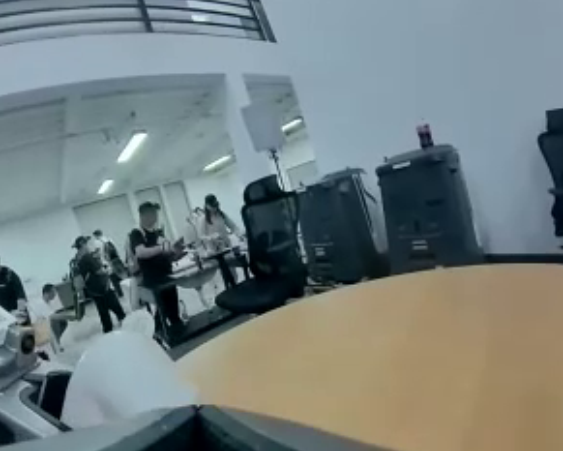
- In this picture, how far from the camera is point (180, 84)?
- about 2422 millimetres
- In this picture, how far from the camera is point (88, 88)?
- about 1836 millimetres
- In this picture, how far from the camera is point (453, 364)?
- about 335 millimetres
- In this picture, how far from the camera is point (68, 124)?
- about 2454 millimetres
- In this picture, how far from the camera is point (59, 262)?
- about 3207 millimetres
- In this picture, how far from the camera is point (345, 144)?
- about 2645 millimetres
